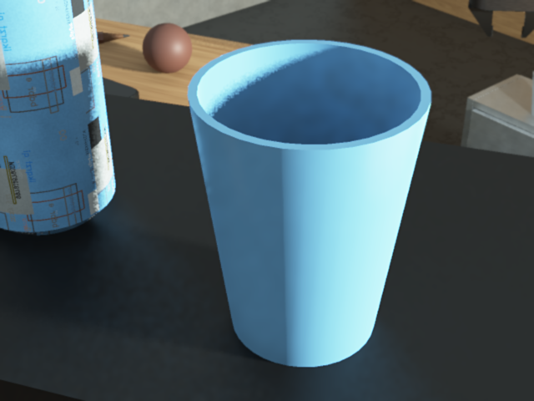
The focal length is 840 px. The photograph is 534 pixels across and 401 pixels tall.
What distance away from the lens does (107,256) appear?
34.6 centimetres

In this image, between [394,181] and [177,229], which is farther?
[177,229]

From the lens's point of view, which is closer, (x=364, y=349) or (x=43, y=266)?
(x=364, y=349)

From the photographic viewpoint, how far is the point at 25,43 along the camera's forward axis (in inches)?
12.05

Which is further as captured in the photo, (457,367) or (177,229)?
(177,229)

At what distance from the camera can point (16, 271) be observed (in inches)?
13.34

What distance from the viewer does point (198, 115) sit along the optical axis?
0.249 meters

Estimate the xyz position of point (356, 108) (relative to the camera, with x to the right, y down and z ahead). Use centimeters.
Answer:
(3.2, -3.2, 29.7)

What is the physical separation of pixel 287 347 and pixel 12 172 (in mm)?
132

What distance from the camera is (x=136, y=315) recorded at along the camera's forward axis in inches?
12.47

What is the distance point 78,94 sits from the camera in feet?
1.081

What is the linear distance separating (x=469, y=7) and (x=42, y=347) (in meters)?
0.871

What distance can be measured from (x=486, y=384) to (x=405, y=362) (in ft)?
0.092

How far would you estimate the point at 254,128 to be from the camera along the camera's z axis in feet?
0.986

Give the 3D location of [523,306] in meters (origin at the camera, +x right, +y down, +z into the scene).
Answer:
(0.097, 0.040, 0.320)

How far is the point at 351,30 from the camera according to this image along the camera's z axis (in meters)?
3.996

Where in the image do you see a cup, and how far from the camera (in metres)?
[306, 199], 0.244 metres

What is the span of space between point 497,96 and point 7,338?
6.006 ft
